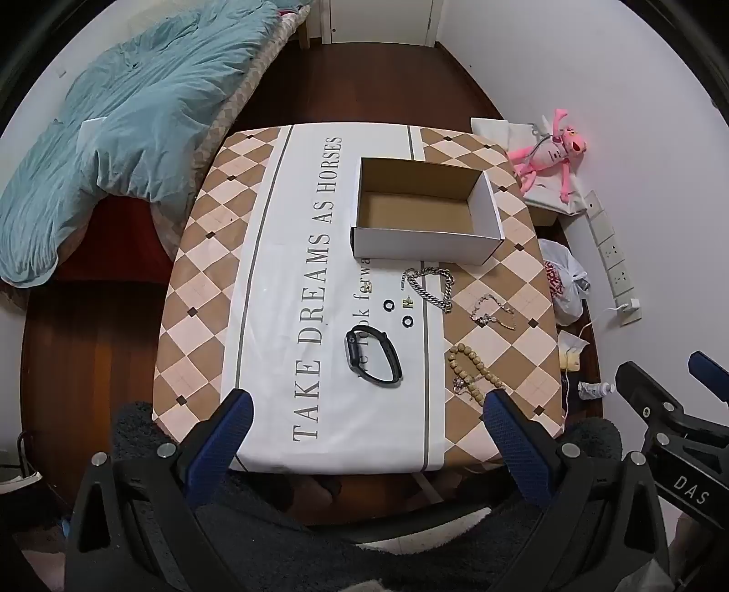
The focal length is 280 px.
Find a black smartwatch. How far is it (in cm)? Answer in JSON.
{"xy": [353, 346], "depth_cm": 29.5}
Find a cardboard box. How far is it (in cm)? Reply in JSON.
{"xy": [418, 210], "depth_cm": 38.3}
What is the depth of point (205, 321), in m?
0.324
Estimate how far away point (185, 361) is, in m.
0.305
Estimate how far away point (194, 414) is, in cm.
28.6
